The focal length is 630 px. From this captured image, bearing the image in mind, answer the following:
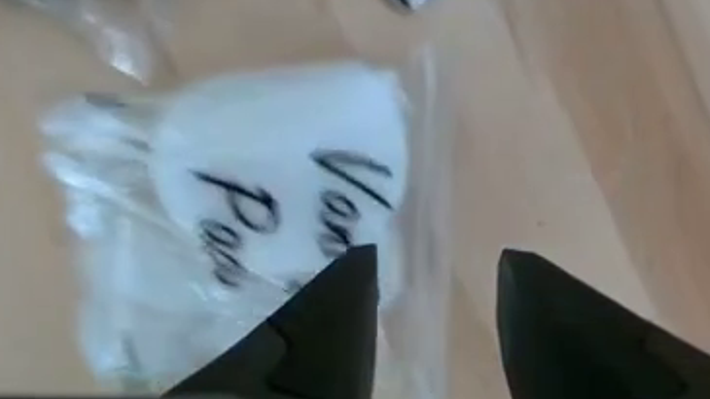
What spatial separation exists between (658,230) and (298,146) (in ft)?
0.332

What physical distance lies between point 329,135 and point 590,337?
85mm

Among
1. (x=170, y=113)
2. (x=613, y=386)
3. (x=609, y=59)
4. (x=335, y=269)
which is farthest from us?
(x=609, y=59)

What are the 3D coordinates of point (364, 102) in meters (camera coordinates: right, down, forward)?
(0.002, -0.023, 0.146)

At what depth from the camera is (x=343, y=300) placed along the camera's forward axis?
83mm

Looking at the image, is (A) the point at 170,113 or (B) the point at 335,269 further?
(A) the point at 170,113

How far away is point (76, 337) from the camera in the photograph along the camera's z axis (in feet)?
0.589

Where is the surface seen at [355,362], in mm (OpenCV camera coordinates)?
(0, 20, 78)

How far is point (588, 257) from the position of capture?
6.77 inches

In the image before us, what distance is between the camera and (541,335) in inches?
3.28

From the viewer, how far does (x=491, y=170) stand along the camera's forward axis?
0.553 feet

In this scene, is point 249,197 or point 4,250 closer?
point 249,197

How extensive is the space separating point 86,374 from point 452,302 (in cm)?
10.3

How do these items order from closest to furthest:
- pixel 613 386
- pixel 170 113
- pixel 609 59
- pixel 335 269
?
pixel 613 386
pixel 335 269
pixel 170 113
pixel 609 59

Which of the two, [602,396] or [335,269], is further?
[335,269]

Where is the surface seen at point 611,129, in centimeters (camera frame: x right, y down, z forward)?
(6.9, -1.9, 16.6)

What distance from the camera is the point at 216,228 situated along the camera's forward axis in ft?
0.482

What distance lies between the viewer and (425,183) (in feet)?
0.557

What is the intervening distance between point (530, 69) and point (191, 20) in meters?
0.090

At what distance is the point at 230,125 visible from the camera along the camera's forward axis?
0.141m

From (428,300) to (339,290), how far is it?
94 mm

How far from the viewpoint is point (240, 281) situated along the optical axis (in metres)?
0.154

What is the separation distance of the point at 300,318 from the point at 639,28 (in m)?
0.131
